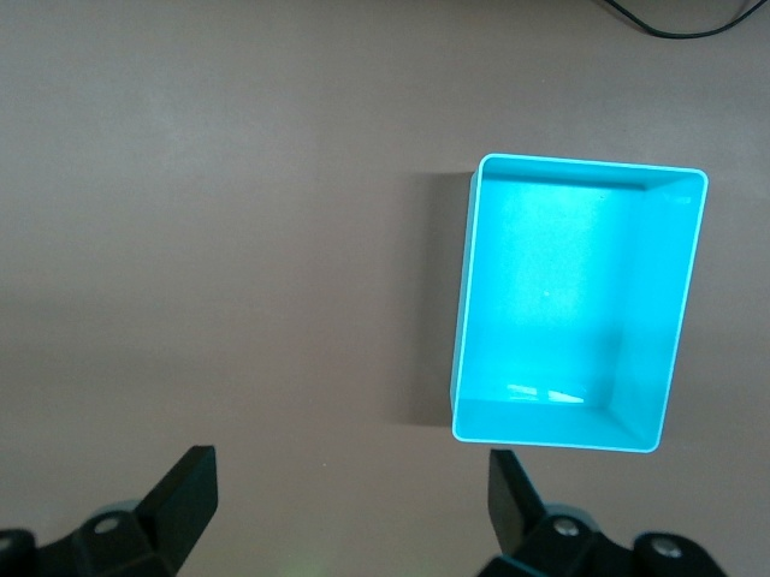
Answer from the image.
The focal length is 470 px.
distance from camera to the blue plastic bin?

60.9 centimetres.

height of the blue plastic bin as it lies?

9.1 centimetres.

